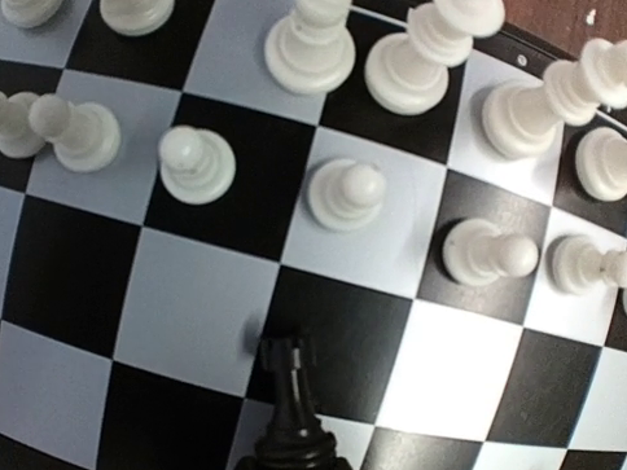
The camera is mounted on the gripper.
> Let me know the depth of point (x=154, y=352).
9.0 cm
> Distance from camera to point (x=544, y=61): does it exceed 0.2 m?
no
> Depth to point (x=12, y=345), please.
8.6 cm
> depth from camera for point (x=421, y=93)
9.0 cm
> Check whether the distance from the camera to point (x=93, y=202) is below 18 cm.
yes
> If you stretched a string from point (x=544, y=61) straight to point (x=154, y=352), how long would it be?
12.5 cm
